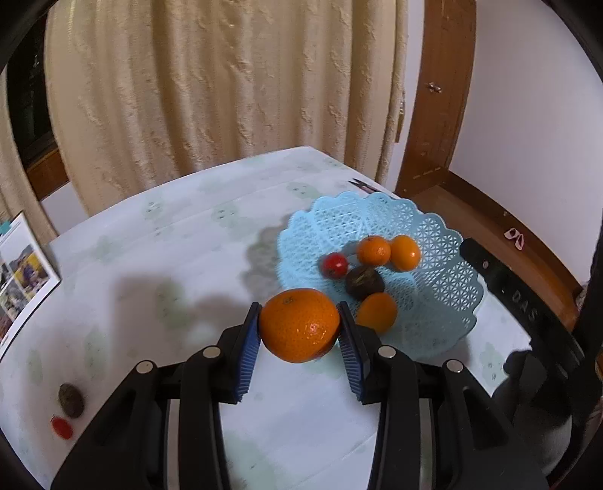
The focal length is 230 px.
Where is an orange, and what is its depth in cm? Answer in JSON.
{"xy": [298, 320], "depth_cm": 9.4}
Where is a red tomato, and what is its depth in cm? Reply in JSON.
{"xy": [334, 264], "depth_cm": 24.1}
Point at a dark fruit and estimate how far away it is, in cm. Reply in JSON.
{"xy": [363, 281], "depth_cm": 22.1}
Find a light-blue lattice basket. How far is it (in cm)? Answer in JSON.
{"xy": [438, 296], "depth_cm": 22.0}
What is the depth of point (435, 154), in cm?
158.7
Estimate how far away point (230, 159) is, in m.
0.654
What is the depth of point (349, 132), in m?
0.824
